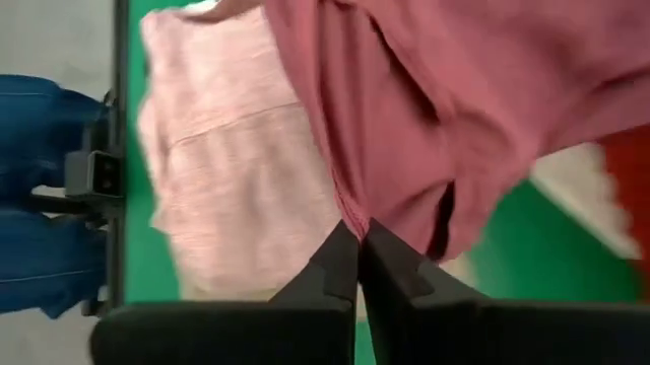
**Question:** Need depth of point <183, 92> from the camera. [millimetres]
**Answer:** Approximately 277 mm

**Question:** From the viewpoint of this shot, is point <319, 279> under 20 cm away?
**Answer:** Yes

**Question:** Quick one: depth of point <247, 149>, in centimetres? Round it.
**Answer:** Approximately 25 cm

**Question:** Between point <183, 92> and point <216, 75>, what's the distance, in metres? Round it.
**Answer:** Approximately 0.03 m

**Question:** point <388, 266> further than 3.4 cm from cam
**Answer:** Yes

